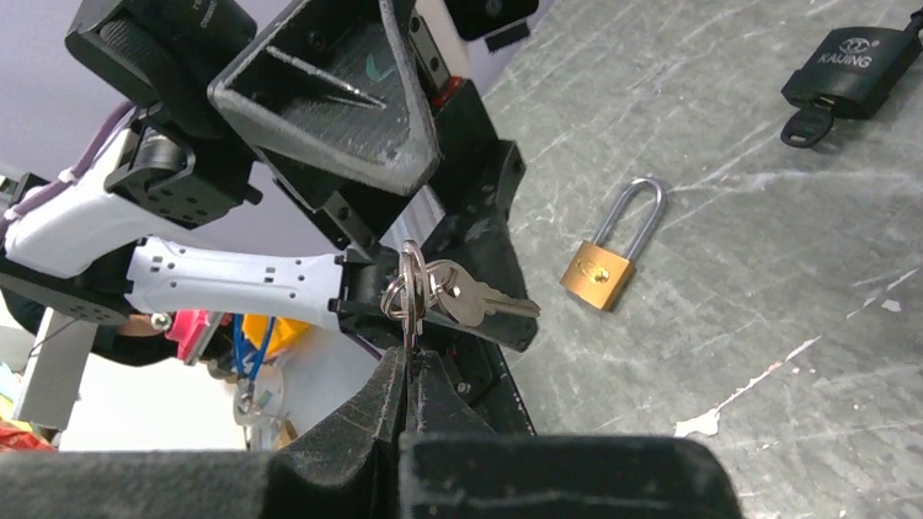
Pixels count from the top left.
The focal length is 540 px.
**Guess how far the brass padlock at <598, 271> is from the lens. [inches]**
Close to 17.8 in.

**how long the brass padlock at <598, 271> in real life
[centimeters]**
It measures roughly 11.9 cm.

